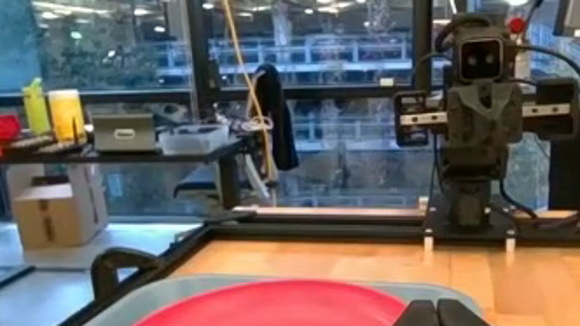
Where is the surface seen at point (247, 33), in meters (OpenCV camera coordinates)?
(-0.239, -0.772, 3.608)

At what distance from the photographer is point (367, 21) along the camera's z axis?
342.8 cm

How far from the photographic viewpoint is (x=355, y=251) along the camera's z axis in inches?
28.02

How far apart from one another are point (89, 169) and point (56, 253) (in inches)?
19.72

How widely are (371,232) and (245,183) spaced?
1945mm

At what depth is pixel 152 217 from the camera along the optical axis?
3591 millimetres

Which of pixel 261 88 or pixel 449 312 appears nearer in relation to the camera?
pixel 449 312

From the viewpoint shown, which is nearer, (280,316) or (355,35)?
(280,316)

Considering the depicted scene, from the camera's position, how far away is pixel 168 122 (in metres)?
2.397

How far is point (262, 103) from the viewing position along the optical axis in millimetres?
3197

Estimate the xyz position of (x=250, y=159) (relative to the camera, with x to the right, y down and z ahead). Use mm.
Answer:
(-171, -10, 2706)

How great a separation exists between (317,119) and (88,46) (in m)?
1.531

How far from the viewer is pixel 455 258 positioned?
663mm

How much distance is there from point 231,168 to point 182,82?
148.9 centimetres

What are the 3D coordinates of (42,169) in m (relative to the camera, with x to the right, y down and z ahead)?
(-1.398, 0.055, 3.511)

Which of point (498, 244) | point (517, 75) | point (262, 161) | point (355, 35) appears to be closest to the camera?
point (517, 75)

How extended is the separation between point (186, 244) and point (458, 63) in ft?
1.341

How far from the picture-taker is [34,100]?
2424 mm

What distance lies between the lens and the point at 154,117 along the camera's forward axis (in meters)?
2.252

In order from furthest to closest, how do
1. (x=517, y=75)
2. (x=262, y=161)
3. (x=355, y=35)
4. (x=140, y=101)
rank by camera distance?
1. (x=140, y=101)
2. (x=355, y=35)
3. (x=262, y=161)
4. (x=517, y=75)

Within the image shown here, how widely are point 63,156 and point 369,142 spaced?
6.092 feet

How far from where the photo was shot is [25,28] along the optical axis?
12.985 feet

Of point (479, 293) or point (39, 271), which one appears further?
point (39, 271)
